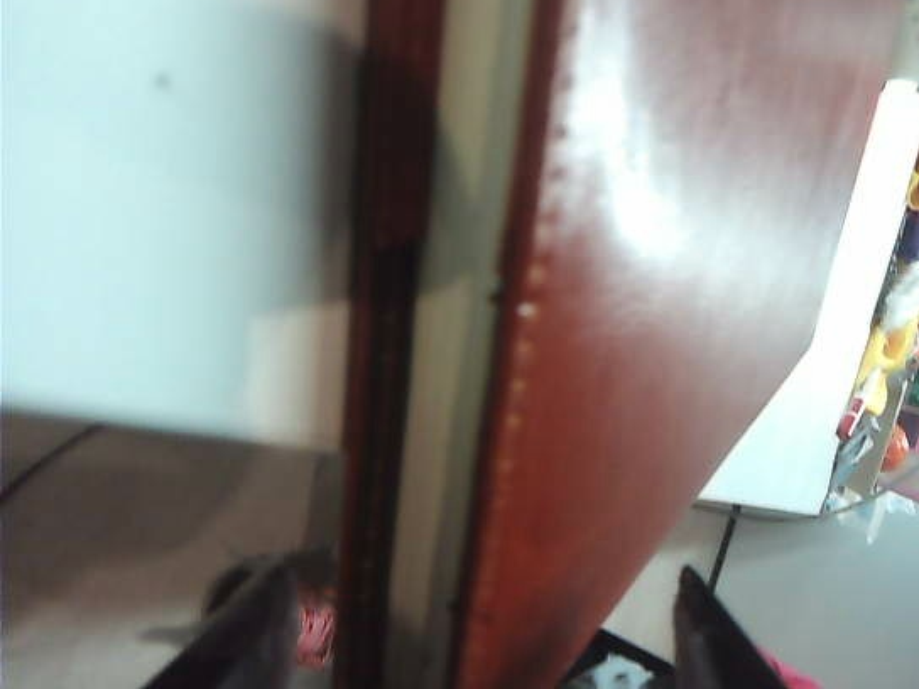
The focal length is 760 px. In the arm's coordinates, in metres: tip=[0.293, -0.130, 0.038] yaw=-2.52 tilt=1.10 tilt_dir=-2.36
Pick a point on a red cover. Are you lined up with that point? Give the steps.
Red cover: at (676, 249)
Going straight down, the gripper lands at: (480, 592)
Offset right in the image: about 0.031 m
Offset up in the image: about 0.038 m
Image right, in the arm's axes = (cos(yaw), sin(yaw)) = (cos(-2.52), sin(-2.52)) = (-0.813, -0.582)
Image up, in the arm's axes = (-sin(yaw), cos(yaw)) = (0.582, -0.813)
Move = offset right * image right + offset up * image up = 0.031 * (-0.813, -0.582) + 0.038 * (0.582, -0.813) = (-0.003, -0.049) m
Goal = tip + move = (0.293, -0.130) + (-0.003, -0.049) = (0.290, -0.179) m
Length of the move = sqrt((-0.003)^2 + (-0.049)^2) = 0.049 m
Lined up (within 0.02 m)? 0.049 >= 0.02, so no
